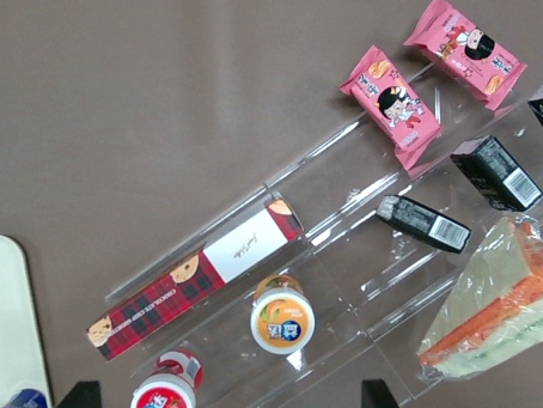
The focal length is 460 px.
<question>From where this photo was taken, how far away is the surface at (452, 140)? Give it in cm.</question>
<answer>55.4 centimeters, roughly.</answer>
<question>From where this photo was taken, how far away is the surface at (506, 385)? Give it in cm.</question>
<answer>56.6 centimeters, roughly.</answer>
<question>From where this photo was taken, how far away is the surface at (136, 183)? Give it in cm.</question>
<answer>55.5 centimeters, roughly.</answer>
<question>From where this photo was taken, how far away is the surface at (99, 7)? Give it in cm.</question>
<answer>54.8 centimeters, roughly.</answer>
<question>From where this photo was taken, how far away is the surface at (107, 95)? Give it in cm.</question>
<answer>55.1 centimeters, roughly.</answer>
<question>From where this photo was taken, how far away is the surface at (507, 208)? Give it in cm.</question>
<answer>43.8 centimeters, roughly.</answer>
